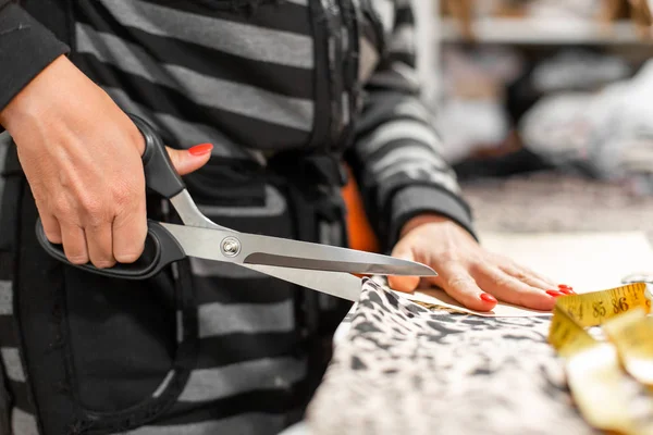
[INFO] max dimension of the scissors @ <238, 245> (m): 0.243
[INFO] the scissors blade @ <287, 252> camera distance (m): 0.592
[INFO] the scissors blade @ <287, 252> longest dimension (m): 0.169
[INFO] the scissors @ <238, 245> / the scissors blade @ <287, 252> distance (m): 0.032
